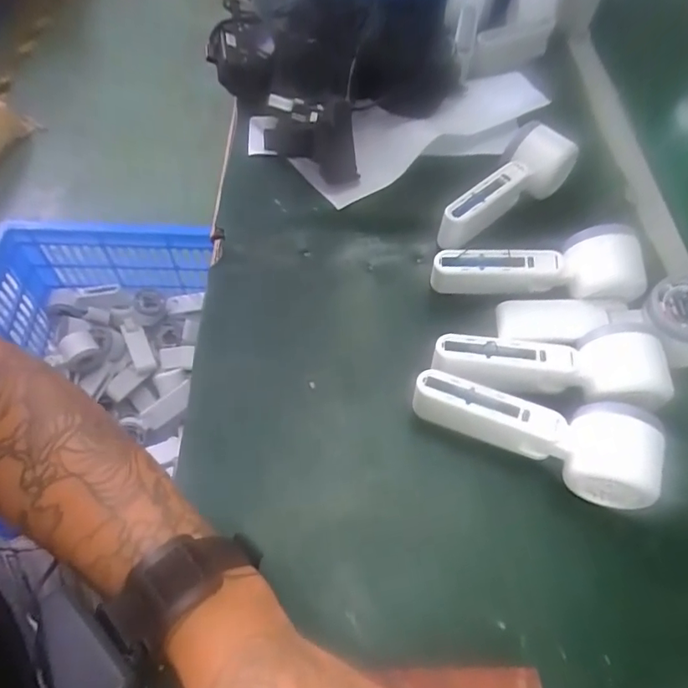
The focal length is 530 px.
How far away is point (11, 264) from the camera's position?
0.894 m

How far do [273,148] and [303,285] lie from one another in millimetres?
155

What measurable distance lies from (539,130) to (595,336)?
0.202 metres

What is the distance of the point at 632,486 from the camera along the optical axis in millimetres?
335

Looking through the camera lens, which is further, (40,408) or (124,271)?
(124,271)

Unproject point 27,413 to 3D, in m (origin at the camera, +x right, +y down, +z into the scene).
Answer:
(-0.175, 0.038, 0.294)

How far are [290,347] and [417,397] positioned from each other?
0.110 meters

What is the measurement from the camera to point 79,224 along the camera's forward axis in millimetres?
830

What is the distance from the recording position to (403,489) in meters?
0.378

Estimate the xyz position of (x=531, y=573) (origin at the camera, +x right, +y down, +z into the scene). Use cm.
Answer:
(12.2, 14.9, 34.6)

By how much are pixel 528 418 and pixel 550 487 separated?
0.055m

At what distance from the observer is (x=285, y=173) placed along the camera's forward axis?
50.0 centimetres

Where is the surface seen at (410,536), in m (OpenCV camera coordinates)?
(0.045, 0.130, 0.360)

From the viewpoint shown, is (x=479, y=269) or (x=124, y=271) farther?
(x=124, y=271)

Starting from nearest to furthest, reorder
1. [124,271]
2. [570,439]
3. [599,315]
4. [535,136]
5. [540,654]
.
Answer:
[540,654] < [570,439] < [599,315] < [535,136] < [124,271]

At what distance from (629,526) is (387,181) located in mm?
348

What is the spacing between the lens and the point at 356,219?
0.487 meters

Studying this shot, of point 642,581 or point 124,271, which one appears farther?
point 124,271

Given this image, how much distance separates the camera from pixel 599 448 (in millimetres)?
346

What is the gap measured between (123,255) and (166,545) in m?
0.712

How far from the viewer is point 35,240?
2.804 feet

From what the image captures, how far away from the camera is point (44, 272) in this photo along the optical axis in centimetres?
91.1

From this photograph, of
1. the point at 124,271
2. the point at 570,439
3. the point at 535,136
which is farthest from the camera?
the point at 124,271
